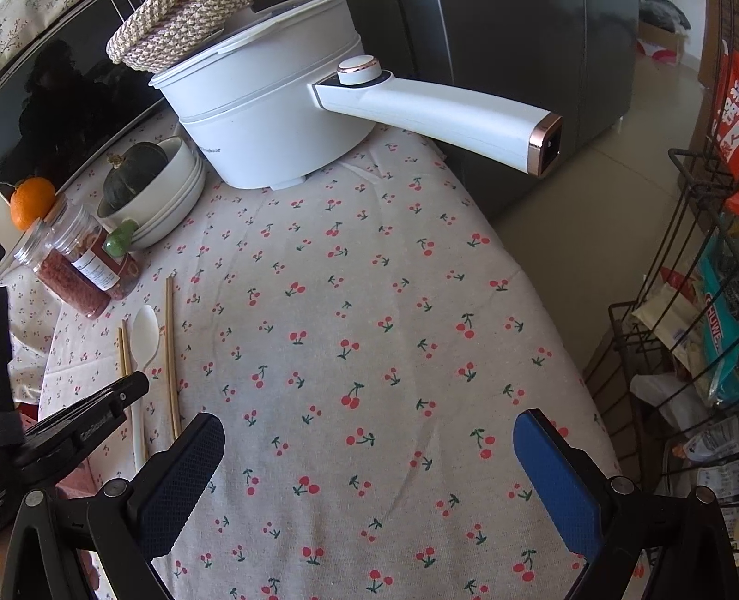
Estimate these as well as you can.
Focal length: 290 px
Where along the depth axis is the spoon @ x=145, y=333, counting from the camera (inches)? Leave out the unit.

11.8

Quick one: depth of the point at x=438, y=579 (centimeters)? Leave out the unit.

14.2

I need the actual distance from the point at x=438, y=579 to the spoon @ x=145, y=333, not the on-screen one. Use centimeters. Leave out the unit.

33.8

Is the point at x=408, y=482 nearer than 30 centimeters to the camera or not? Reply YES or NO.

YES

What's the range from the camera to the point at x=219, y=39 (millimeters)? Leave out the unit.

224

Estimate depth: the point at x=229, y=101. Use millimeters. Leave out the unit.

249

